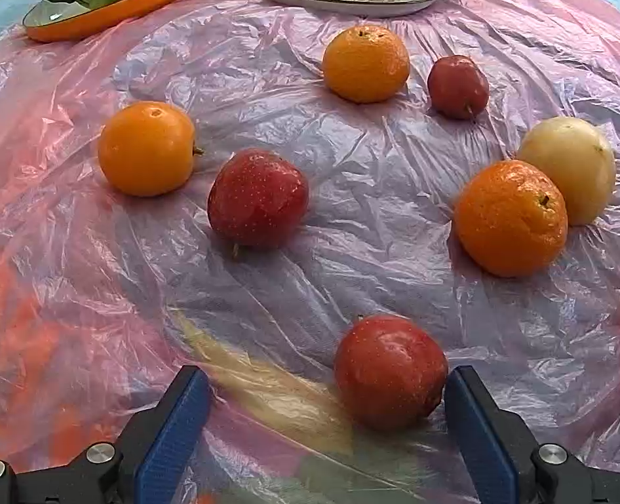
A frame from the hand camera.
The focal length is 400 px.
I want to know how far the glossy round red apple at (390, 372) is from the camera. Answer in a sentence. I'd say 0.100 metres.
Give the depth of pixel (199, 427) relative to the camera. Tell me briefly. Close to 0.102 metres.
Tell me the distance from the camera to pixel (528, 75). Tell me briefly. About 0.207 metres from the camera.
How far from pixel (584, 287) is the glossy round red apple at (390, 372)? Tell me briefly. Roughly 0.102 metres in a straight line.
So how far away from us is pixel (584, 287) in this picture? Answer in a sentence. That's 0.139 metres.
Estimate how far from the lens pixel (11, 122) is. Answer in a sentence. I'd estimate 0.159 metres.
From pixel (288, 240), how far is pixel (11, 122)? Tell me briefly. roughly 0.162 metres
Which one's further back, pixel (52, 43) or pixel (309, 288)? Tell me briefly. Farther: pixel (52, 43)
